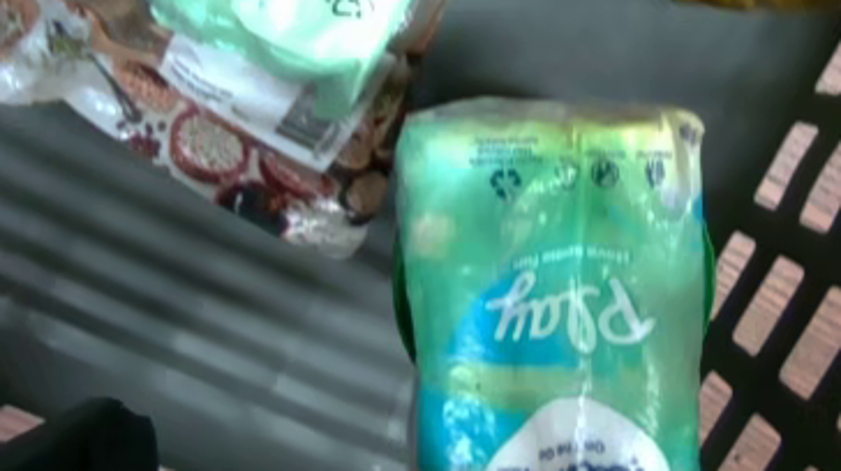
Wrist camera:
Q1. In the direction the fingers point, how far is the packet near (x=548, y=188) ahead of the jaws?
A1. Roughly 3.5 centimeters.

